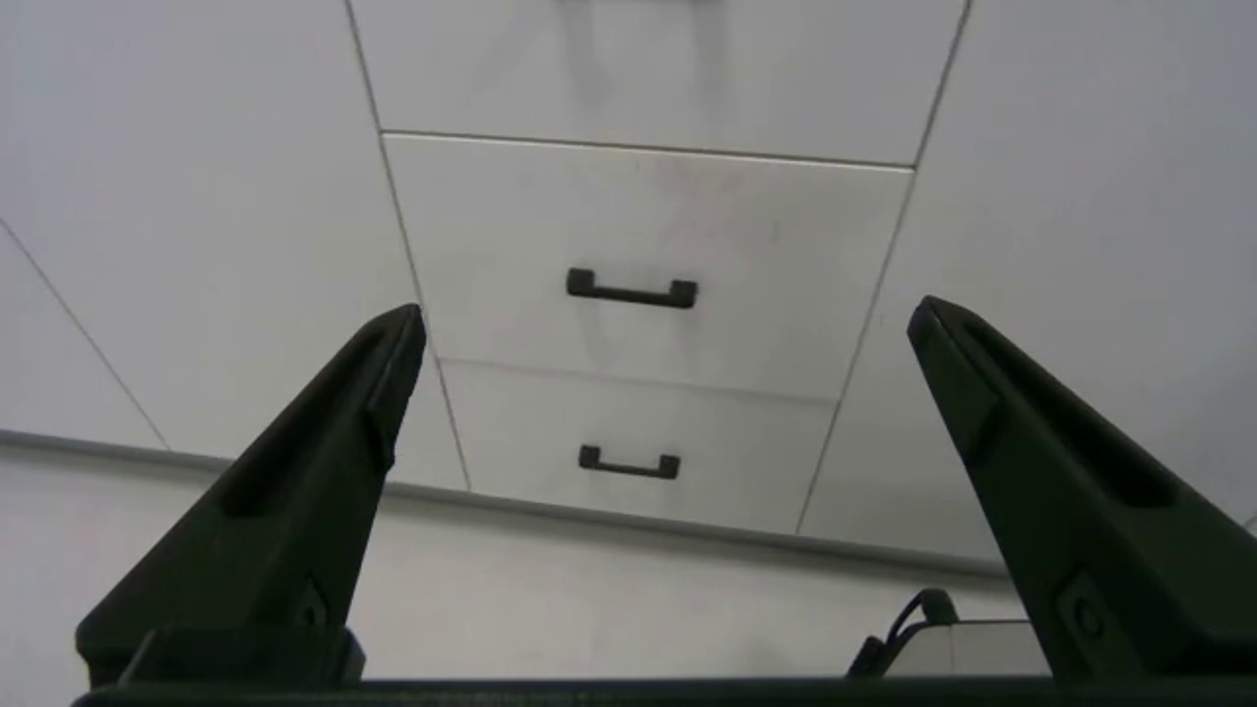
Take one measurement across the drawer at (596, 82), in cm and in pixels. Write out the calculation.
Physical size ≈ 35.7 cm
Opposite edges: (372, 82), (937, 82)
Apparent size = 937 - 372 = 565 px
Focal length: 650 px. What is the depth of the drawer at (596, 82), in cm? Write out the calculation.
Depth = focal length · physical size / apparent size = 650 · 35.7 / 565 = 41.1 cm
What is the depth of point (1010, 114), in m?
0.38
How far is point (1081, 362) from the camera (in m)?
0.48
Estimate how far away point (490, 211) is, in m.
0.48
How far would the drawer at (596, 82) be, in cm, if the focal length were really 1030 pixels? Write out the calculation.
Depth = focal length · physical size / apparent size = 1030 · 35.7 / 565 = 65.1 cm
